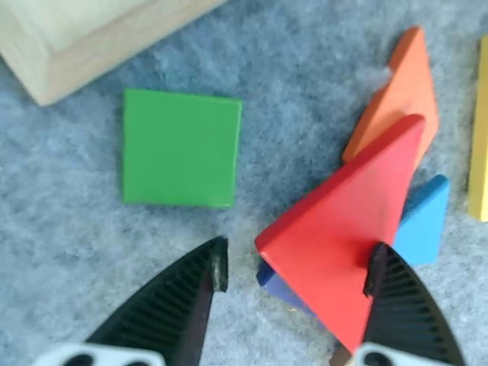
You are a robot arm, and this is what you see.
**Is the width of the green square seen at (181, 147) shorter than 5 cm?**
yes

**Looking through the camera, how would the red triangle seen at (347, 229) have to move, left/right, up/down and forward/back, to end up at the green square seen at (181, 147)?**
5 cm left, 3 cm up, 0 cm back

